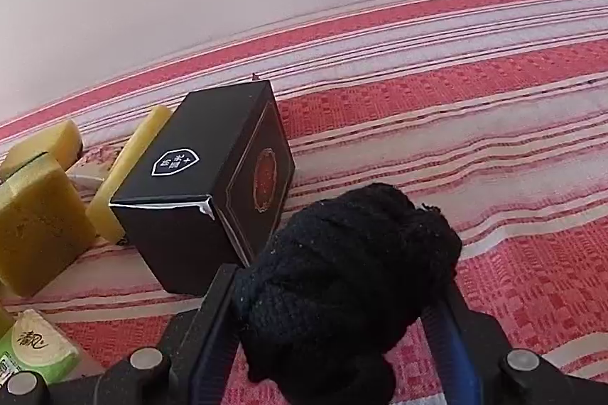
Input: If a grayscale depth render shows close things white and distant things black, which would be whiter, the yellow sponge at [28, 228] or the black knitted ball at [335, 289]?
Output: the black knitted ball
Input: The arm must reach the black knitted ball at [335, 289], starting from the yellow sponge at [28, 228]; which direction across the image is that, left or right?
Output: right
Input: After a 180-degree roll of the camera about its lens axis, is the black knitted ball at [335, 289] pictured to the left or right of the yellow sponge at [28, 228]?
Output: left
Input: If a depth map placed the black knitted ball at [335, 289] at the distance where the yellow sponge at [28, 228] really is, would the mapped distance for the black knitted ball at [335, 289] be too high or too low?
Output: too high
